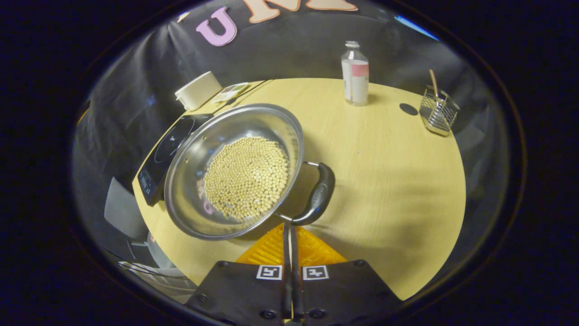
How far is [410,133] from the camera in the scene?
0.766 ft

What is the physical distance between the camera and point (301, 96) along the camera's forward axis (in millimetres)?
390

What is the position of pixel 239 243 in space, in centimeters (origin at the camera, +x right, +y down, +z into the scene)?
(-7.9, 13.4, 18.5)

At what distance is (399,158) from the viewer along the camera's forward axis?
213 mm

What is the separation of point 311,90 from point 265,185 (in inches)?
14.75

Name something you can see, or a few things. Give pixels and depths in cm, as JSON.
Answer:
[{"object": "induction cooktop", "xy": [168, 150], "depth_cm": 28.6}, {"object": "pot", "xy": [190, 199], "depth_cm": 21.3}]

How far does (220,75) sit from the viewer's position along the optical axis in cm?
55.0

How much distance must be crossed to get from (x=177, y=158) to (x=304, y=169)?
0.840 ft

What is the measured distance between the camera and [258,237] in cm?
18.7

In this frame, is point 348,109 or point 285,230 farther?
point 348,109

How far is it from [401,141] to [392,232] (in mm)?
199

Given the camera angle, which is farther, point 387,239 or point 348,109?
point 348,109

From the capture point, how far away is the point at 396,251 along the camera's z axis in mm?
132

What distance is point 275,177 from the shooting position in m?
0.22

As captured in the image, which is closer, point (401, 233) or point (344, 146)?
point (401, 233)

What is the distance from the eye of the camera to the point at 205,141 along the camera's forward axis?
0.889 ft

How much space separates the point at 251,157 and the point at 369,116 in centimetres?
28.4

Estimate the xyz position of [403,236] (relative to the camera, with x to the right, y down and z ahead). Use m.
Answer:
(0.166, 0.116, 0.142)
